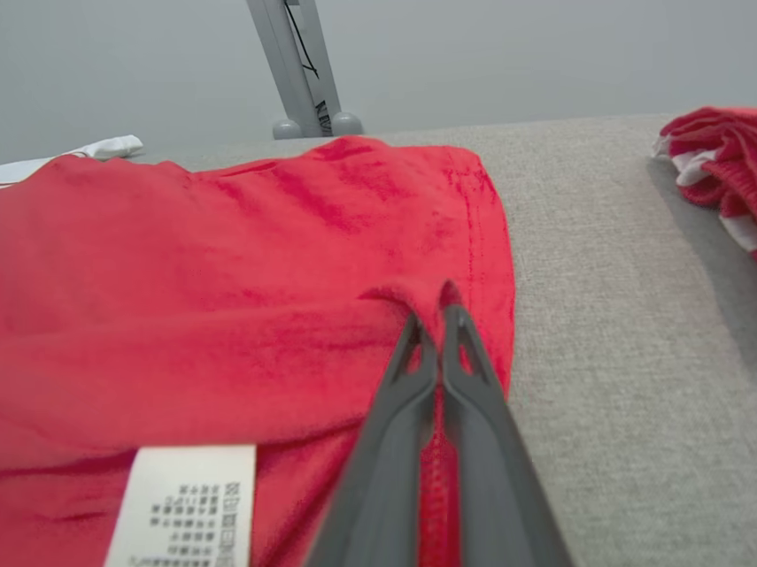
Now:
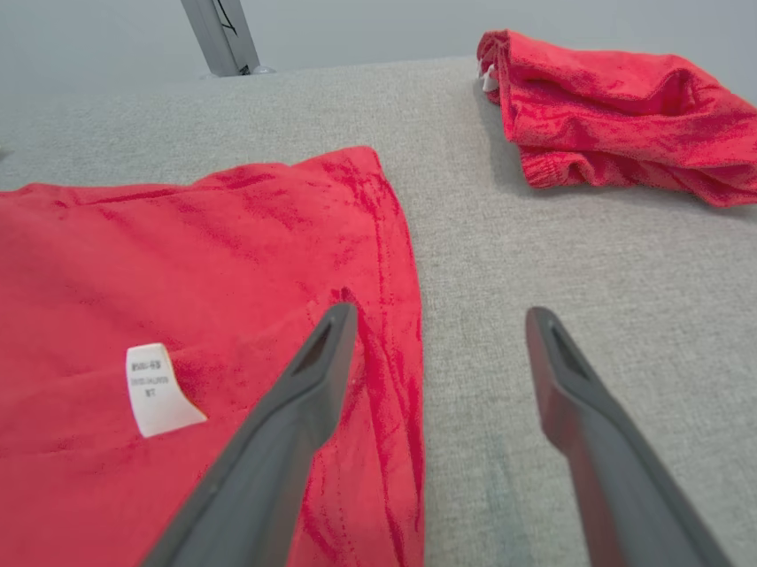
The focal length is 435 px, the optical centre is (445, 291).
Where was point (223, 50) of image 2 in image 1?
[302, 93]
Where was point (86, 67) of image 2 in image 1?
[157, 109]
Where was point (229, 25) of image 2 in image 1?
[311, 66]
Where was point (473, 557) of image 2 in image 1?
out of view
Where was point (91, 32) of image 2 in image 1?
[164, 73]
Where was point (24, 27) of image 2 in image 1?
[94, 66]
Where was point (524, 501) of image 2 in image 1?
out of view
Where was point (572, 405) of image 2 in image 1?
on the gripper
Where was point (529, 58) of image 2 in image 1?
out of view
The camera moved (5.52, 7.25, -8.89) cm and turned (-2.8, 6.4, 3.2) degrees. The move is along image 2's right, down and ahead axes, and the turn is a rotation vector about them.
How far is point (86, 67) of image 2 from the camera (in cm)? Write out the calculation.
In image 1: (157, 109)
Lens distortion: too large to triangulate
Depth ≈ 56.8 cm
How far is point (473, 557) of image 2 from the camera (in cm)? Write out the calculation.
In image 1: out of view, so can't triangulate
Depth ≈ 13.3 cm
